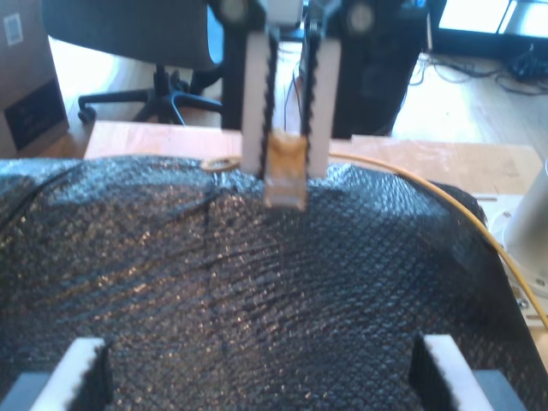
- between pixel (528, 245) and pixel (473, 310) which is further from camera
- pixel (528, 245)
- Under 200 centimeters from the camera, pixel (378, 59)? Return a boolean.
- true
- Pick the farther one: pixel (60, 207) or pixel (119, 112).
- pixel (119, 112)
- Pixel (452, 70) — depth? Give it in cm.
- ~224.8 centimeters
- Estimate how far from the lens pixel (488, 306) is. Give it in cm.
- ~44.5 centimeters
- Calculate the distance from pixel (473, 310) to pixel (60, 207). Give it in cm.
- ~36.0 centimeters
